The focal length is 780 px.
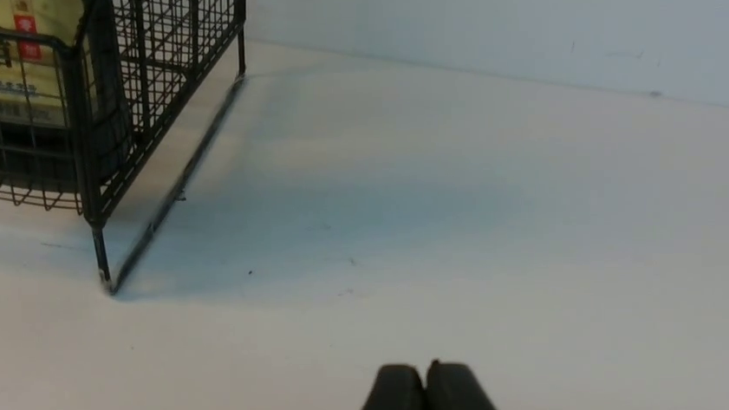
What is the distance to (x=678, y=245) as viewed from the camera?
0.421m

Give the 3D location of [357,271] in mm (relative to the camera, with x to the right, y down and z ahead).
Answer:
(-3, 33, 386)

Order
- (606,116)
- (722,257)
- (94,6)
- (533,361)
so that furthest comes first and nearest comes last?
(606,116) → (722,257) → (533,361) → (94,6)

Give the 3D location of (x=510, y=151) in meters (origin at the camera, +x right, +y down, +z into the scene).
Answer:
(0.092, -0.034, 0.492)

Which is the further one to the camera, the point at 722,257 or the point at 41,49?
the point at 722,257

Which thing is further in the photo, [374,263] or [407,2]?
[407,2]

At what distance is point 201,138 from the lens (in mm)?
477

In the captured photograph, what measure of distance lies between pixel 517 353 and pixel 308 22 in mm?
328

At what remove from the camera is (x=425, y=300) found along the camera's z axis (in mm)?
372

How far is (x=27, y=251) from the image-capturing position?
1.249 feet

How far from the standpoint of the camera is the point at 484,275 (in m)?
0.391

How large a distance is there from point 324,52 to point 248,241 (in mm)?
232

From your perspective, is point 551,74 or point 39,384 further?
point 551,74

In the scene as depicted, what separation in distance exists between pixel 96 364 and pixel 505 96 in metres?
0.339

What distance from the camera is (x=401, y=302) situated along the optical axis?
37.0 centimetres

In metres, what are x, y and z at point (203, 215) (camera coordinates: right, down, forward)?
(-0.084, 0.006, 0.415)

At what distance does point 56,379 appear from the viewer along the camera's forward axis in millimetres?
319

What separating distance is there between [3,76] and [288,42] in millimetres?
308

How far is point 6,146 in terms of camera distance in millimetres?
325

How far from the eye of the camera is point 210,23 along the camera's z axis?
1.571ft

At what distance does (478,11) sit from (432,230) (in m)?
0.207

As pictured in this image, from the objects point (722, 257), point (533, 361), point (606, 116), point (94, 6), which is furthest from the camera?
point (606, 116)

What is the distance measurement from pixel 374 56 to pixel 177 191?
0.713 feet
